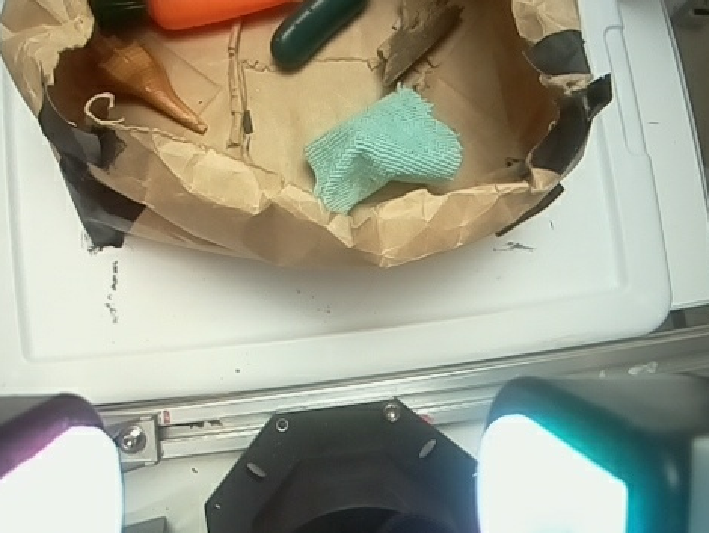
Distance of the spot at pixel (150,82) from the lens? Around 11.3 inches.
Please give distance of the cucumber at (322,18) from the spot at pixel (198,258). Around 6.6 inches.
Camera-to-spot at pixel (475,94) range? Around 12.7 inches.
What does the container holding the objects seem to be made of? Crumpled brown paper
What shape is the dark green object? Long with rounded ends
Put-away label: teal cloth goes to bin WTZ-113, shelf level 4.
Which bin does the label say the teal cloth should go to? Bin WTZ-113
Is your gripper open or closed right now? Your gripper is open.
